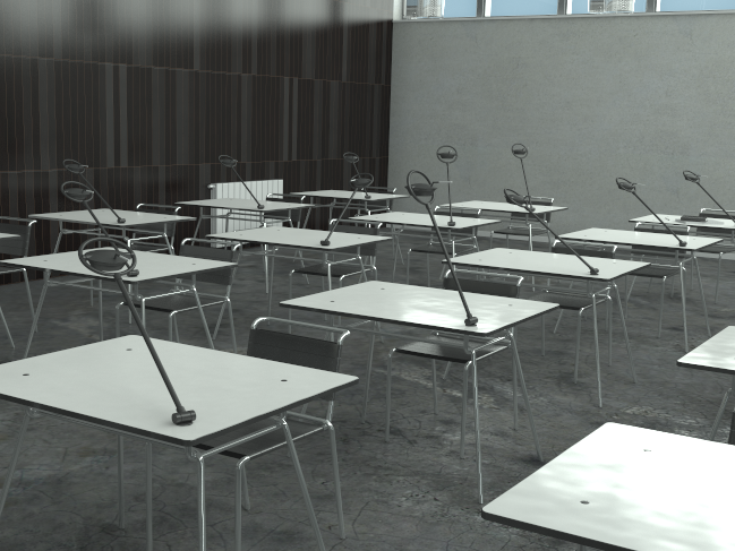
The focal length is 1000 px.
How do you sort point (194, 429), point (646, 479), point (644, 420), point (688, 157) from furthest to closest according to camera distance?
point (688, 157)
point (644, 420)
point (194, 429)
point (646, 479)

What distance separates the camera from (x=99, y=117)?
8.47 meters

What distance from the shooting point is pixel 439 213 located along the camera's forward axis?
7.78 m

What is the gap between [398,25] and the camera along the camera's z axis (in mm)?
12158

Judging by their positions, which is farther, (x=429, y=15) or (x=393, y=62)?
(x=393, y=62)

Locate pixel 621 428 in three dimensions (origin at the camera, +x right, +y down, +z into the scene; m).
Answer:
(0.62, 0.37, 2.43)

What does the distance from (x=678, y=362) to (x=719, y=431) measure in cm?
165

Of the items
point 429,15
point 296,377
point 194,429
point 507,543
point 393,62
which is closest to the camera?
point 194,429

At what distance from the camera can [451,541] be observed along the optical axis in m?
3.34

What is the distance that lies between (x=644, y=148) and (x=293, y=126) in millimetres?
3778

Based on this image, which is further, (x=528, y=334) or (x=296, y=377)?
(x=528, y=334)

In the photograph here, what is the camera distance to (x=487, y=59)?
11.6 meters

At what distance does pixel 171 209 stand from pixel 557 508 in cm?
778

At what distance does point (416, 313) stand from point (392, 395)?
4.43 ft

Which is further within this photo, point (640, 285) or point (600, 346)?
point (640, 285)

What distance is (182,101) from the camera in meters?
9.28

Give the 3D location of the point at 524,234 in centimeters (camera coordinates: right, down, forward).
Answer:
(138, -36, 874)

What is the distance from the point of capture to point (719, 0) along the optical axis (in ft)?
34.0

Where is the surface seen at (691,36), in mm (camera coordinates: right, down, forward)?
(3368, -2484, 10308)

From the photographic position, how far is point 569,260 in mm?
5295

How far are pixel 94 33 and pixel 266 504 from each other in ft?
19.0

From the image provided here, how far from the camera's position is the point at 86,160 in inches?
331

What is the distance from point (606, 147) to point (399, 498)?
797cm
